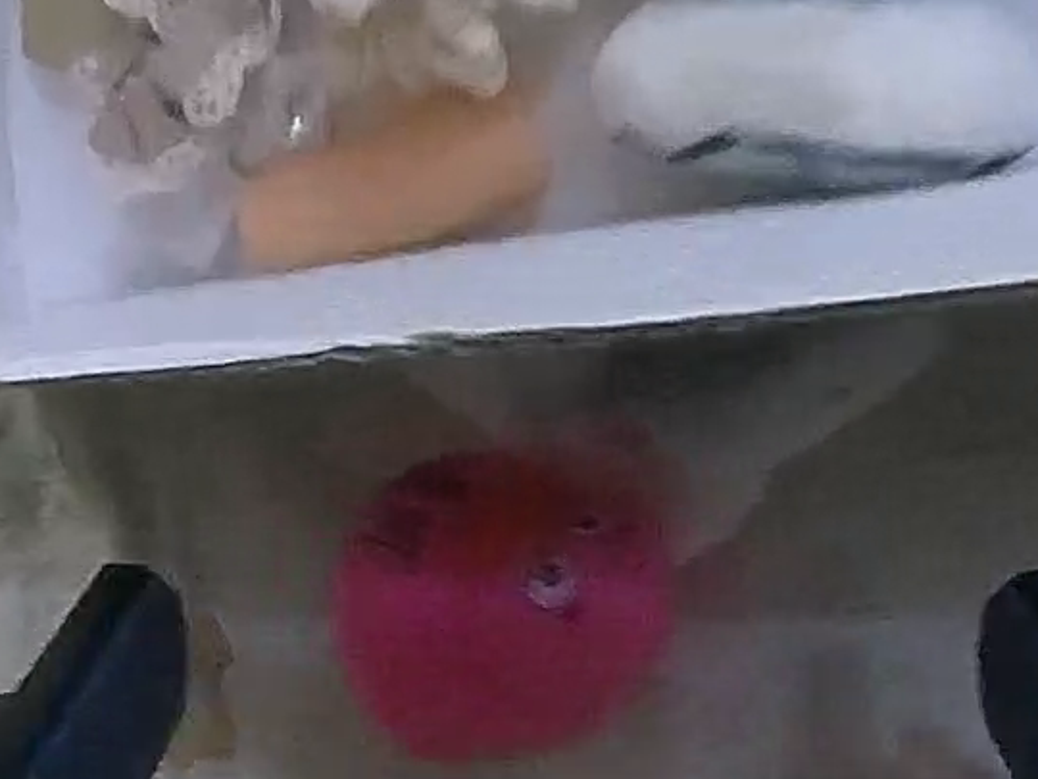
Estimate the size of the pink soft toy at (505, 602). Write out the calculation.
Real size ≈ 4.2 cm
Edge pixels: (482, 448), (528, 754)
Size in pixels = √((528 - 482)² + (754 - 448)²) = 309 px
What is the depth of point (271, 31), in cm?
18.0
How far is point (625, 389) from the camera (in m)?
0.168
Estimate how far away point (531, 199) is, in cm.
18.8
